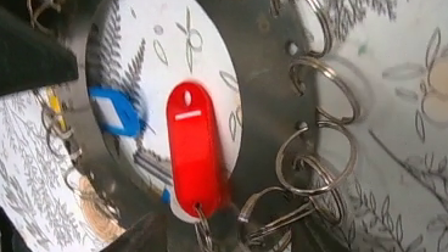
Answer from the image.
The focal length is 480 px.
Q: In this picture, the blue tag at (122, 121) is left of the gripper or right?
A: left
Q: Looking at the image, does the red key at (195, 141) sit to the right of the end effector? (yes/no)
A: no
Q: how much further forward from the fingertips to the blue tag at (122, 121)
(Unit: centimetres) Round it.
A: 6 cm
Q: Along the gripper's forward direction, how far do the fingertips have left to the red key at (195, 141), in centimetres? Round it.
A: 3 cm
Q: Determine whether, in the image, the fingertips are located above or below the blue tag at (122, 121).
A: below
